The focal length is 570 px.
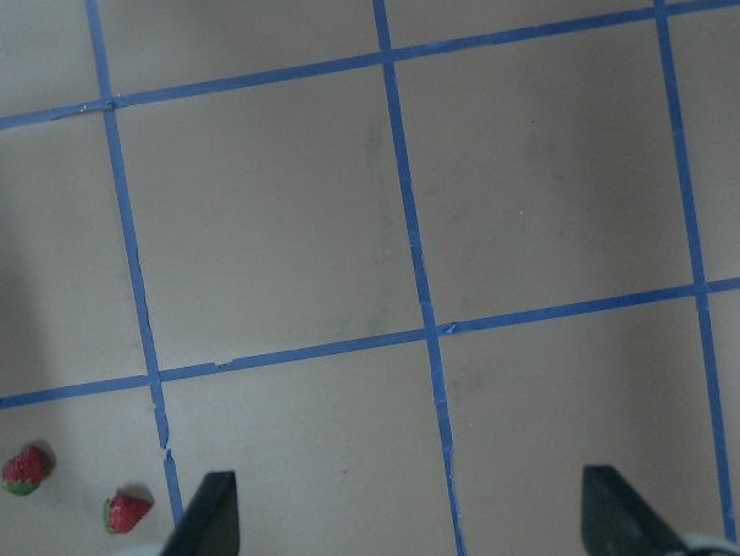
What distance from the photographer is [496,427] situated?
0.50m

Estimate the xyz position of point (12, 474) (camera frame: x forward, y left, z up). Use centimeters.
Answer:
(46.4, 29.6, -16.3)

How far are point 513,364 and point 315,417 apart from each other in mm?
178

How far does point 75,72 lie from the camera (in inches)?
18.74

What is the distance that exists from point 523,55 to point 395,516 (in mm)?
412

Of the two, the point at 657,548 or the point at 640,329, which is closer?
the point at 657,548

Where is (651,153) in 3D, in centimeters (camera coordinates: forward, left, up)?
(48.5, -24.0, 10.6)

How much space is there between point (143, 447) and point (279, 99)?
1.062ft

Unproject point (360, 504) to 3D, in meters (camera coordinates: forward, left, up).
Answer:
(0.498, 0.008, -0.199)

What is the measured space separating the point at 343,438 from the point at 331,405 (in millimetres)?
31

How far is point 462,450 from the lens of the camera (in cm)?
49.7

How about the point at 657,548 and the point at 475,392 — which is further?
the point at 475,392

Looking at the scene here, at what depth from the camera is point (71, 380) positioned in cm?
49.0

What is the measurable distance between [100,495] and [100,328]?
149 millimetres

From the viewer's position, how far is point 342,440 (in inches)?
19.49

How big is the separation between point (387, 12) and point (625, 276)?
302 millimetres

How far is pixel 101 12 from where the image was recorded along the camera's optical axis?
1.555 feet

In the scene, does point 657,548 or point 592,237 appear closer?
point 657,548

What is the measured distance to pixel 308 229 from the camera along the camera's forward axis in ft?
1.59

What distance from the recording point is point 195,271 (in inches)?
19.14

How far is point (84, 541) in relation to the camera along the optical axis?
49.8cm
